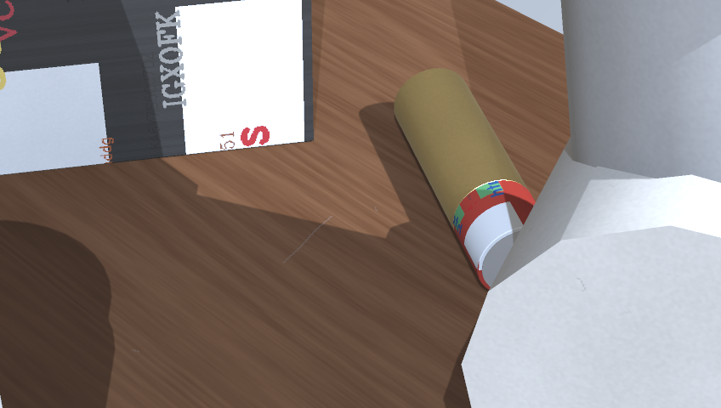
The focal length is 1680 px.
<question>Identify the one closer to the camera: the battery at (464, 167) or the spot at (485, 320).</question>
<answer>the spot at (485, 320)</answer>
<question>Relative to the spot at (717, 70), how far back does the spot at (451, 194) sit, in millimeters? A rough figure will do.</question>
<answer>approx. 206 mm</answer>
<question>Q: distance between the battery at (464, 167) and the spot at (358, 92), in millimeters? A rough figure will do.</question>
<answer>approx. 69 mm</answer>
<question>So how far away from us is the spot at (299, 26) in this picture, in millimeters? A rough figure will do.</question>
<answer>approx. 433 mm</answer>
